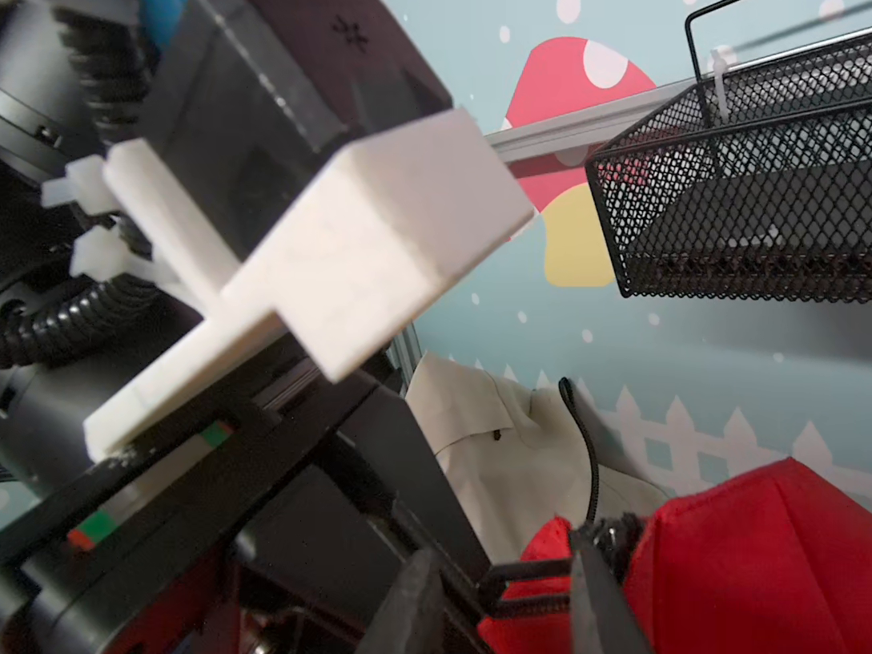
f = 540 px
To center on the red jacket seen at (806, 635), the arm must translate right.
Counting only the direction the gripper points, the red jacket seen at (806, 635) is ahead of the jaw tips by 15 mm.
